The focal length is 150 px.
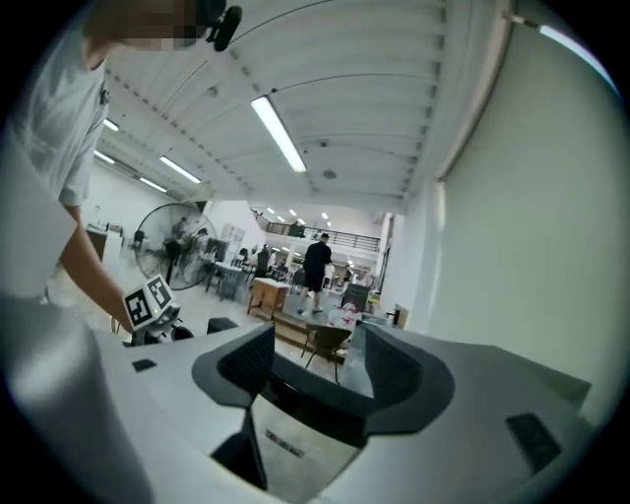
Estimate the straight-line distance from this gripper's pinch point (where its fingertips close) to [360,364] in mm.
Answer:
1711

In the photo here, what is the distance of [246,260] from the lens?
4.16 metres

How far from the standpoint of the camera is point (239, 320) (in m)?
2.28

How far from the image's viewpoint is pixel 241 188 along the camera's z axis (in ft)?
11.17

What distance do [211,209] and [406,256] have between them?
5.08m

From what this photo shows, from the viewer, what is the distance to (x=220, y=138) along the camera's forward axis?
1863 mm

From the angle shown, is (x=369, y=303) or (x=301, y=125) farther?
(x=369, y=303)

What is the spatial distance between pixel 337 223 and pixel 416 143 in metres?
3.21

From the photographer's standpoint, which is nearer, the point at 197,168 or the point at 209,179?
the point at 197,168

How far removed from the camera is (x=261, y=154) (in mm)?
2211

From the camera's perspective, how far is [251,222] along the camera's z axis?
4.53m

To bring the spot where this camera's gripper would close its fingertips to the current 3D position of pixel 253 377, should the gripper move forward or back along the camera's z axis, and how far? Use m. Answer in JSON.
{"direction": "back", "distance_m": 0.045}

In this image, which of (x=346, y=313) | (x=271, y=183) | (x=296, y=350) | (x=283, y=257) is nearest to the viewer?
(x=296, y=350)

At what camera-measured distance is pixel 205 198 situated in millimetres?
3850

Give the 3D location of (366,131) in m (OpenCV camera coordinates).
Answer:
(0.581, -1.461, 1.466)

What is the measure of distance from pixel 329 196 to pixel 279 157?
123.3 centimetres

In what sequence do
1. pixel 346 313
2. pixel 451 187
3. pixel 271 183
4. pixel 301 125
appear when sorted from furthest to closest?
pixel 271 183
pixel 346 313
pixel 301 125
pixel 451 187

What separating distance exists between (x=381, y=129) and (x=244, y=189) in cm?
340.8

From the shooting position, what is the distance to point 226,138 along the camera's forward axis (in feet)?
6.14

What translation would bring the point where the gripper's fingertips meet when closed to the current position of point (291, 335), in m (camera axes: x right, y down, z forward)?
(-0.427, 1.297, 2.090)

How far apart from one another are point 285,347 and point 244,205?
431.2 centimetres

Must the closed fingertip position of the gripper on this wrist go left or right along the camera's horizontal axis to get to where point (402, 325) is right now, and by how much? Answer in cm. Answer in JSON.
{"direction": "right", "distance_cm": 91.1}

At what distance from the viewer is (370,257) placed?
4.32 m

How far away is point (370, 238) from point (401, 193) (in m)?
1.93

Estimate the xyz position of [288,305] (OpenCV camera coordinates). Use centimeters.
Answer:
(-72.1, 130.5, 343.4)

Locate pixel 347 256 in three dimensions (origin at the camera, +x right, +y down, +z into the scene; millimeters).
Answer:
(896, 145, 4496)

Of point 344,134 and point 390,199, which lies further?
point 390,199
